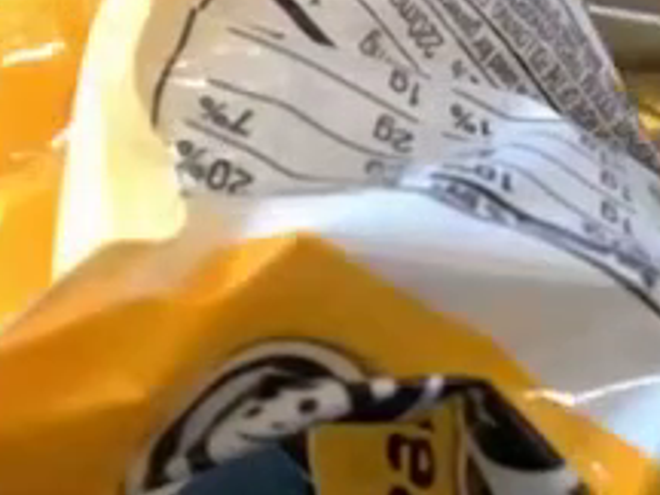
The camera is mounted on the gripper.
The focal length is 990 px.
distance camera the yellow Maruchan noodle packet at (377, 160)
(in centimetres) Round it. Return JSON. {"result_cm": 6}
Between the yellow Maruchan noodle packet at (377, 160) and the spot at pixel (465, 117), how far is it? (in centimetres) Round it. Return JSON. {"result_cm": 1}
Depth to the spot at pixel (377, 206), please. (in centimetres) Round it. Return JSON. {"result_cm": 6}
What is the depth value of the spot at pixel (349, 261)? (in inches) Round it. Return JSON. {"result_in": 2}
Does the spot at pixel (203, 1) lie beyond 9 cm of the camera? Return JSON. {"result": false}
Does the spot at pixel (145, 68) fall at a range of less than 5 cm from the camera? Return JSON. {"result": false}
